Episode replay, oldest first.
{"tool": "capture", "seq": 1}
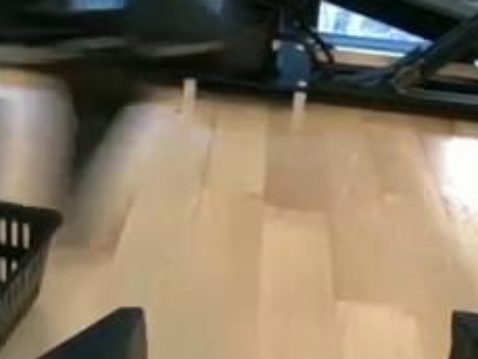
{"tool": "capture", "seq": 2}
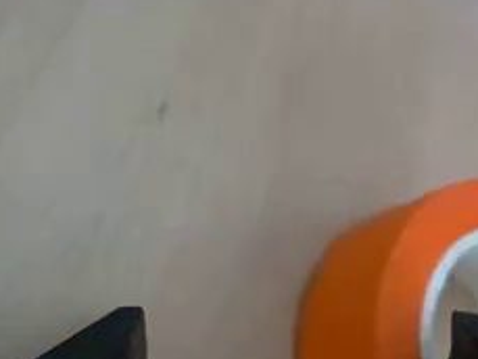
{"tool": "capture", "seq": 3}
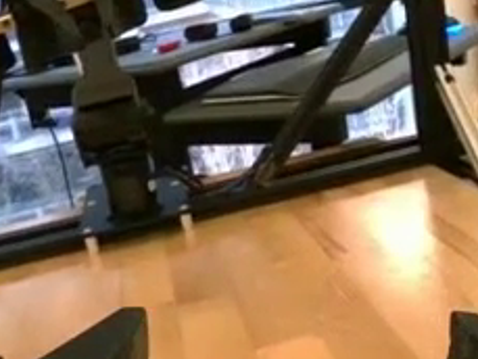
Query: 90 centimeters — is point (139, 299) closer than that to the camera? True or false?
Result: true
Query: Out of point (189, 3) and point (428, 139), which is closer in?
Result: point (189, 3)
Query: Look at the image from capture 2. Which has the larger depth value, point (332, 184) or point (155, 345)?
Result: point (332, 184)
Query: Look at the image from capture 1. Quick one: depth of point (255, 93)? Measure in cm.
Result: 68 centimeters
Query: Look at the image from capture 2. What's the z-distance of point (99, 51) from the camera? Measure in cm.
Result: 12 centimeters
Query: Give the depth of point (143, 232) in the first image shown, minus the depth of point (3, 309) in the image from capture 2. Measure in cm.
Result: 35 centimeters
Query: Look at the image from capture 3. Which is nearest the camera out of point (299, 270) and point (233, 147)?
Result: point (299, 270)
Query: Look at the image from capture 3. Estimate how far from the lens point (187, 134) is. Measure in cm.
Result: 107 centimeters
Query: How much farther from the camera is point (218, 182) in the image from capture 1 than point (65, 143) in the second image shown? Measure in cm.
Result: 41 centimeters
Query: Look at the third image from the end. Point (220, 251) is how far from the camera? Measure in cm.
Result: 45 centimeters
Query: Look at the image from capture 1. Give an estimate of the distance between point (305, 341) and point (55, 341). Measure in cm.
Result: 14 centimeters
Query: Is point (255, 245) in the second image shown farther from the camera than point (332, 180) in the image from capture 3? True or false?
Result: false
